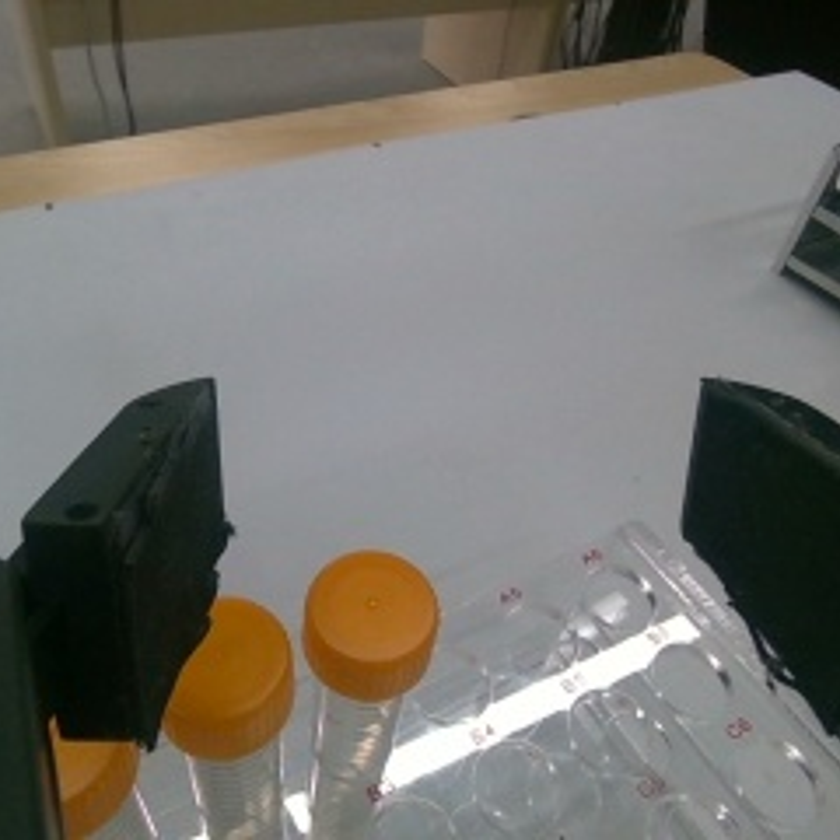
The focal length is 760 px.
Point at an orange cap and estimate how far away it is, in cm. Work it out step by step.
Location: (369, 631)
Edges: (350, 698), (386, 555)
Size in the image = √((386 − 350)² + (698 − 555)²) = 147 px
Physical size ≈ 2.2 cm
Distance = focal length × physical size ÷ size in the image = 760 × 2.2 ÷ 147 = 11.4 cm
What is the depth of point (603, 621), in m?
0.176
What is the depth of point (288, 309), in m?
0.359
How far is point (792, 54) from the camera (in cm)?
127.7
